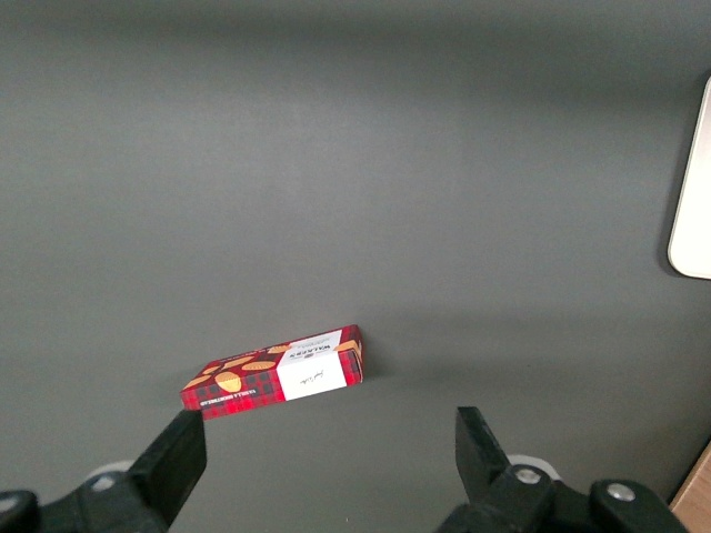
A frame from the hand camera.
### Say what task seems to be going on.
Probably reaching to pick up a biscuit box

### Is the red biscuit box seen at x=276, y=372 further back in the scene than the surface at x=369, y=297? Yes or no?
no

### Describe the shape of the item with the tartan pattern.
It is a long rectangular box.

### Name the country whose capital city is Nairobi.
Kenya

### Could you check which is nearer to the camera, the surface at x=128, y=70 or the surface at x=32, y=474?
surface at x=128, y=70

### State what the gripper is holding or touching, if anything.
The gripper is open and isn't holding anything.

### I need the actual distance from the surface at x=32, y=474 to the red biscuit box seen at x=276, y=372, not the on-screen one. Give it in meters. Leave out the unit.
0.449

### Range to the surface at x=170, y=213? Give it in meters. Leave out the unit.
0.541

